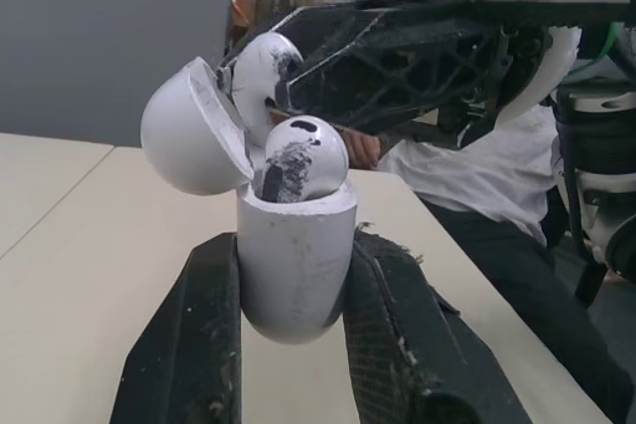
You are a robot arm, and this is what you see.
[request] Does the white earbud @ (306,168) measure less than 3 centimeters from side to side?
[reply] yes
